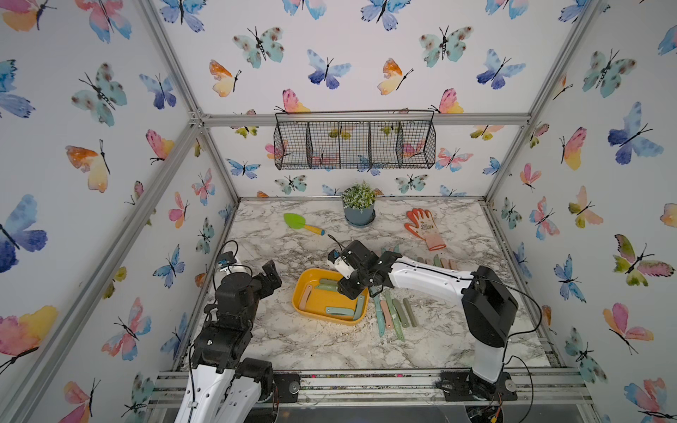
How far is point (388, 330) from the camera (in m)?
0.86
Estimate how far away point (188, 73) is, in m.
0.85
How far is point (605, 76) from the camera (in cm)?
69.5
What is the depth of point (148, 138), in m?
0.76
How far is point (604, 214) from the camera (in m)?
0.72
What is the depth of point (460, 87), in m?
0.90
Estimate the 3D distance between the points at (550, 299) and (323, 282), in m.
0.77
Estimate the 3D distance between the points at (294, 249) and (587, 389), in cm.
101.3
